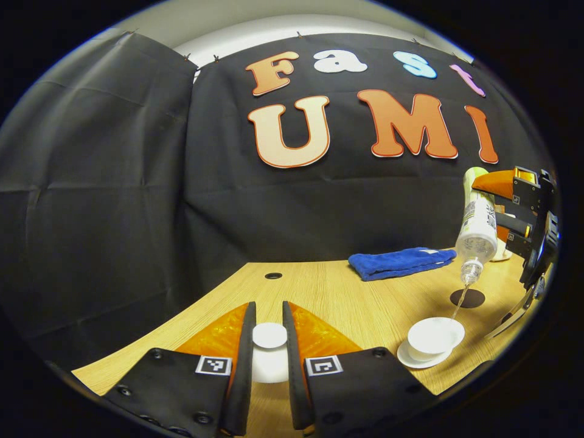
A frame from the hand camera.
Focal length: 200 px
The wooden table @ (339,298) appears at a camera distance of 44.3 centimeters.
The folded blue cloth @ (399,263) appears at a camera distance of 53.8 centimeters.
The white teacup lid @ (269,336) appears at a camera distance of 9.8 centimeters.
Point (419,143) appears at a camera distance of 56.6 centimeters.
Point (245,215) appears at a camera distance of 76.2 centimeters.
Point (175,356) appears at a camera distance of 5.6 centimeters.
